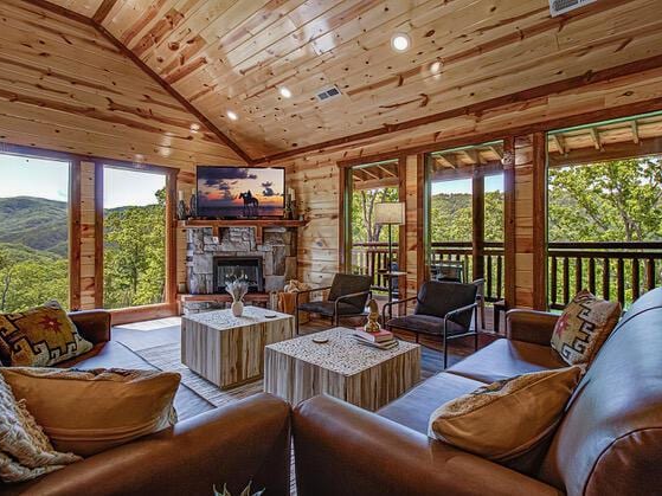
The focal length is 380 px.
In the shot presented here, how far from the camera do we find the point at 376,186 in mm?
5403

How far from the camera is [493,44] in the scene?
3.32 m

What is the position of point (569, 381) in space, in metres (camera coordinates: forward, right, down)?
(1.12, 0.69, 0.39)

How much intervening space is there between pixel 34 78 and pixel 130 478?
17.2 ft

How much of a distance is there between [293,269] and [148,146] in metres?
2.78

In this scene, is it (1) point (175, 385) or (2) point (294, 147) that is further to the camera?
(2) point (294, 147)

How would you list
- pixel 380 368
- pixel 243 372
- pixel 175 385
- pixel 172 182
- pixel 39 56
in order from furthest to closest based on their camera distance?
1. pixel 172 182
2. pixel 39 56
3. pixel 243 372
4. pixel 380 368
5. pixel 175 385

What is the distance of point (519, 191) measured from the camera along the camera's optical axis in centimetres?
393

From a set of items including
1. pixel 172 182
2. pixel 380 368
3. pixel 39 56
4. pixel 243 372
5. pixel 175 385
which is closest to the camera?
pixel 175 385

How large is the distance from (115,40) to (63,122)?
4.18ft

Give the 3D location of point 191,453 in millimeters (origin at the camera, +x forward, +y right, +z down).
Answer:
(1049, -389, 573)

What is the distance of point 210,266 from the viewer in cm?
576

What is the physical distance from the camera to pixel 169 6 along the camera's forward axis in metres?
4.02

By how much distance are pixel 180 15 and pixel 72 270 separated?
3.33m

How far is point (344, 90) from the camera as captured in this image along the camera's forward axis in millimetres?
4391

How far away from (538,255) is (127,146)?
5.27 meters

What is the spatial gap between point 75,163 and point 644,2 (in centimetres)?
590

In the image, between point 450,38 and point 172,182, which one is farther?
point 172,182

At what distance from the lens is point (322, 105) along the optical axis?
4780 mm

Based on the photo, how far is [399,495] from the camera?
1015 millimetres

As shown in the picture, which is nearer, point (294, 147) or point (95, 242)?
point (95, 242)

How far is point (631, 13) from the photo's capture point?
2.80 metres

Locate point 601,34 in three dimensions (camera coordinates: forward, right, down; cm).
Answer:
(301, 210, -166)
